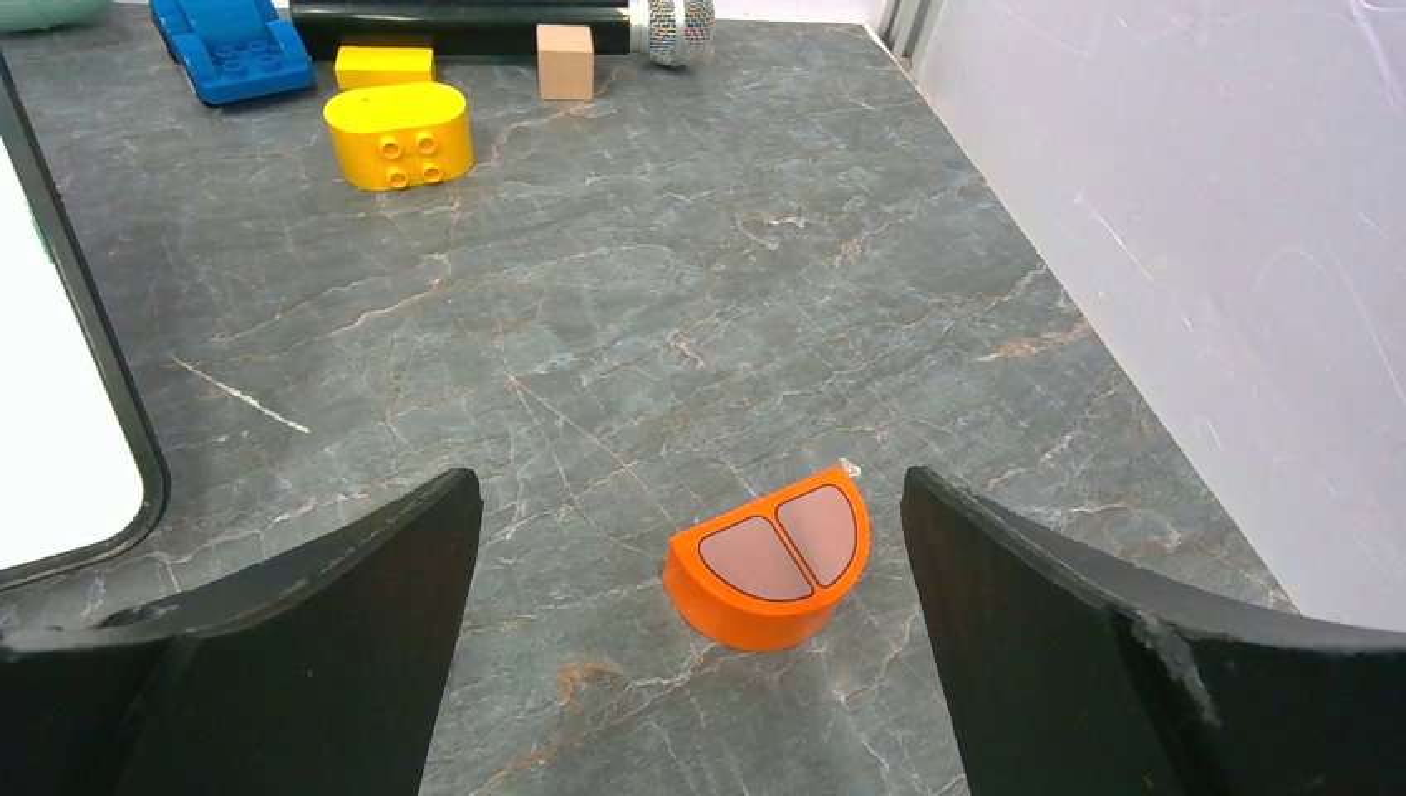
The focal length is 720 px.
Question: Suppose the wrist-camera picture is spun 180 degrees. Of the orange half-round block at (763, 567) or the yellow block at (368, 67), which ends up closer to the image's bottom?
Answer: the yellow block

Question: Mirror the photo across its vertical centre line. From the yellow block at (368, 67), which way is the orange half-round block at (763, 567) now, left or right?
Answer: left

Question: If the yellow block at (368, 67) is struck on the side facing toward the orange half-round block at (763, 567), which way does it get knocked from the camera's view, left or right?
Answer: left

Question: A caption banner slides in from one edge of the photo. From which edge, bottom or top, must it come to cover the orange half-round block at (763, 567) before the yellow block at (368, 67)?
Answer: bottom

